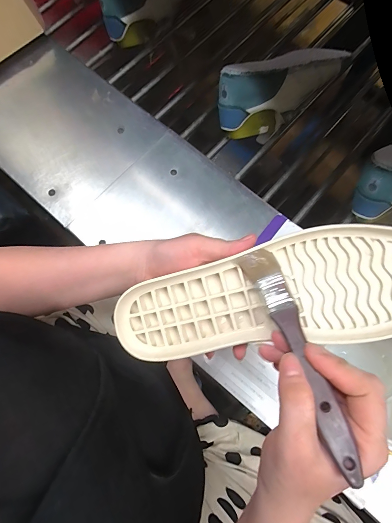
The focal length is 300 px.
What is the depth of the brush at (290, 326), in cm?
22.7
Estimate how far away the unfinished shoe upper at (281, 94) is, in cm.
51.3
